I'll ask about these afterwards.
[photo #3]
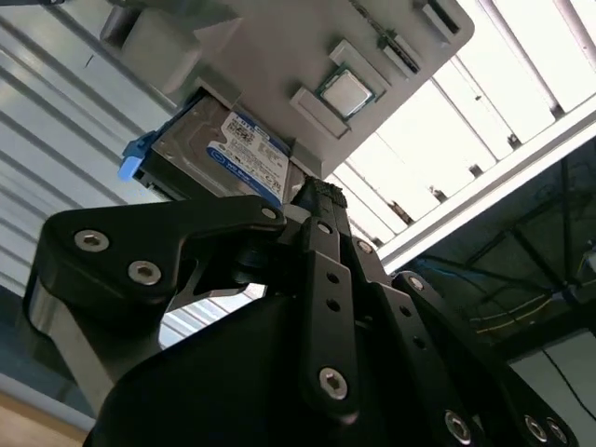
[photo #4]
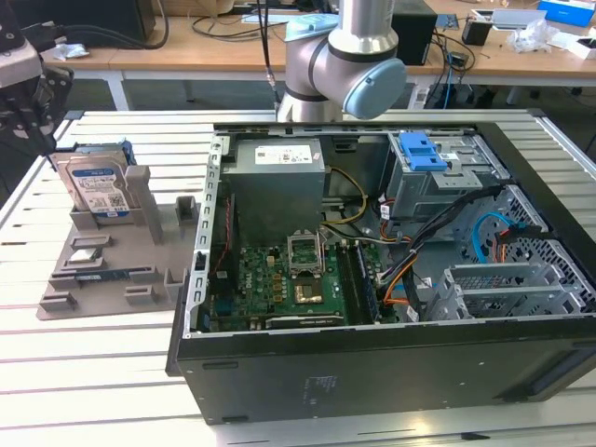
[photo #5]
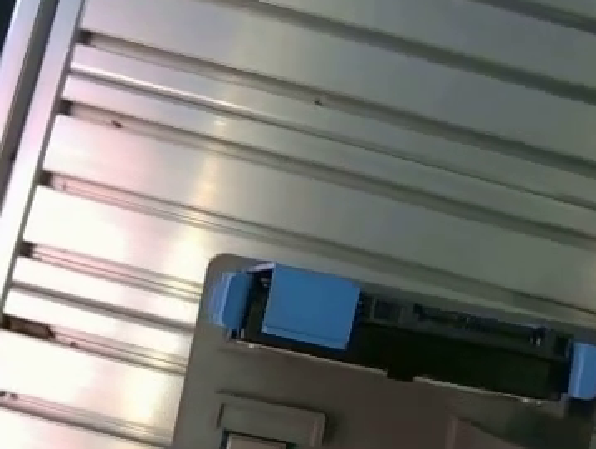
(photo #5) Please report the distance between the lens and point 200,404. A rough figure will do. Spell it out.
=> thirty-three centimetres
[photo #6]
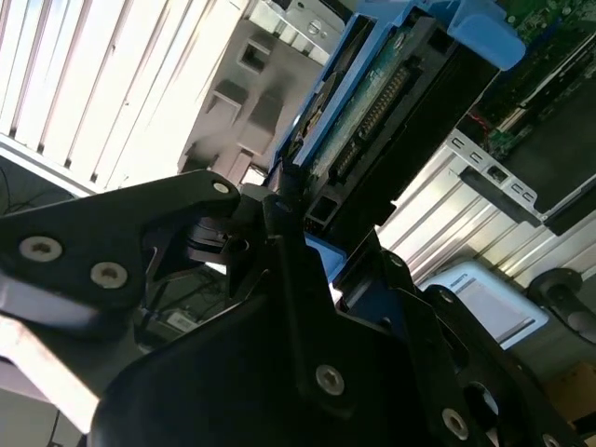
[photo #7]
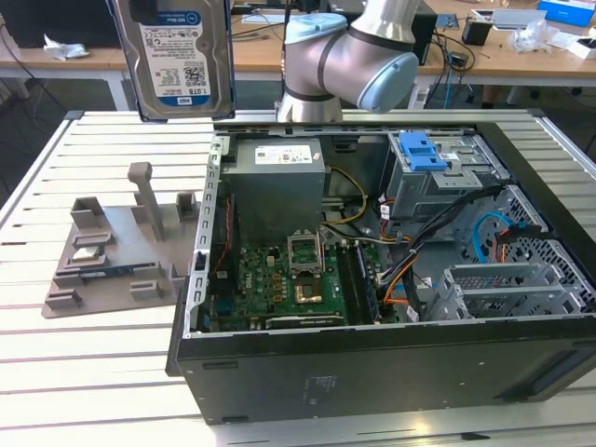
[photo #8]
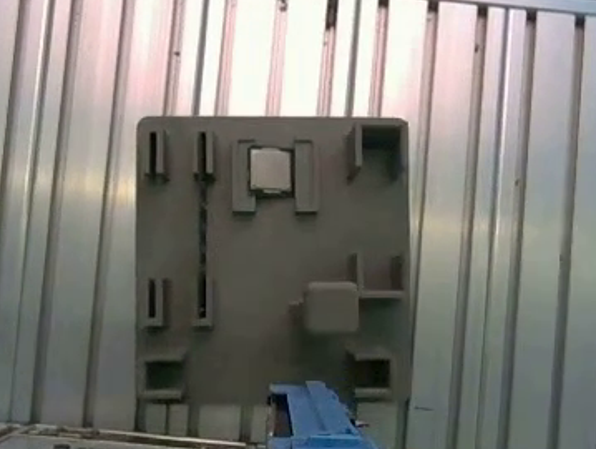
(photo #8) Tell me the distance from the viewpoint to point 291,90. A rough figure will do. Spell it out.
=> fifty-three centimetres
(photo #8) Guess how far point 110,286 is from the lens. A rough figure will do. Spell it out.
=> fifty centimetres
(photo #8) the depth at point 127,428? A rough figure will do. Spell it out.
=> forty-eight centimetres
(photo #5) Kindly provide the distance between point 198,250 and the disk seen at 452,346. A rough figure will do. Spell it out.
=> nineteen centimetres
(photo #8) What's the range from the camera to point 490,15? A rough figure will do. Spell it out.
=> fifty-five centimetres
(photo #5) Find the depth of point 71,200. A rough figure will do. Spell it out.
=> thirty-six centimetres
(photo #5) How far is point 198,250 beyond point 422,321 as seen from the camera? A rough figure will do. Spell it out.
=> fifteen centimetres
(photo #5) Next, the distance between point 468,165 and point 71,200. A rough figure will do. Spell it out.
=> twenty-two centimetres
